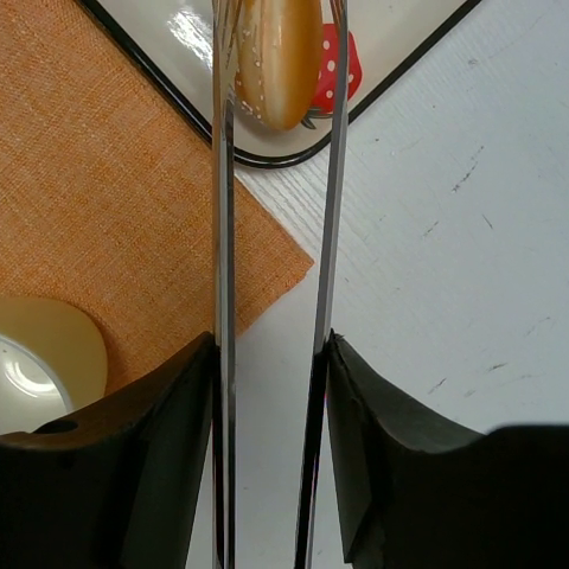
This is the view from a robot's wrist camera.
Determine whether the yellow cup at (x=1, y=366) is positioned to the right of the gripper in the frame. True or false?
False.
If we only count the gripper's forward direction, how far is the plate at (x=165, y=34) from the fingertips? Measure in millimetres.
176mm.
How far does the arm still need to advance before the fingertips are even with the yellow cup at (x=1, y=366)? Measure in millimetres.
44mm.
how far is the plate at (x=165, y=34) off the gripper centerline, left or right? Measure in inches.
2.4in to the left.
